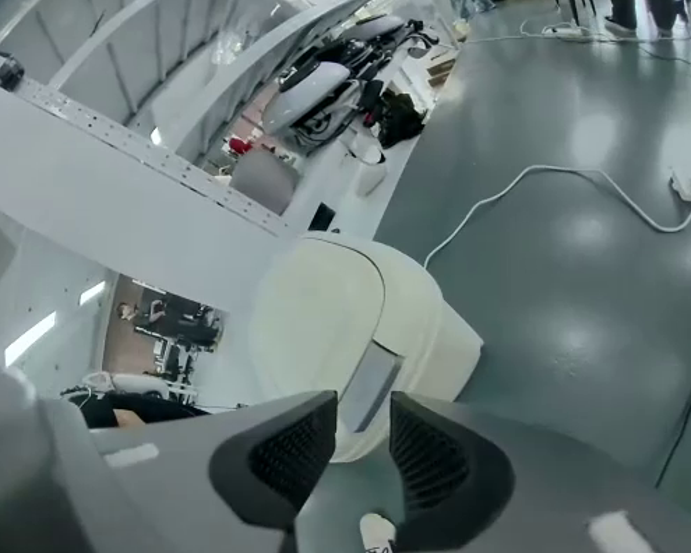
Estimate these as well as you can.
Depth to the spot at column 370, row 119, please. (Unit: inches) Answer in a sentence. The spot at column 370, row 119 appears at a camera distance of 25.8 in.
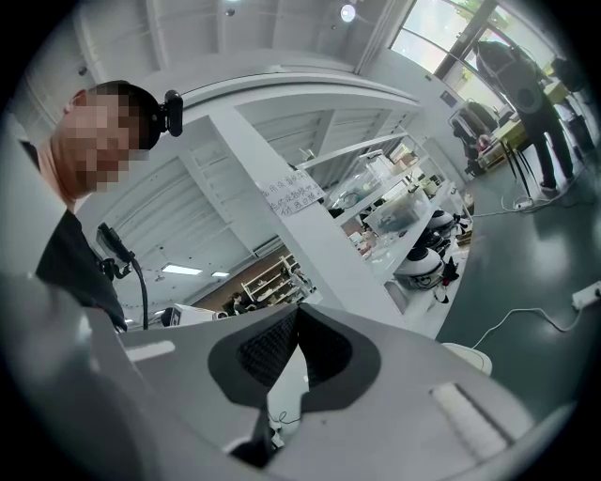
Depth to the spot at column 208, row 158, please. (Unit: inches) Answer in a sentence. The spot at column 208, row 158 appears at a camera distance of 55.0 in.
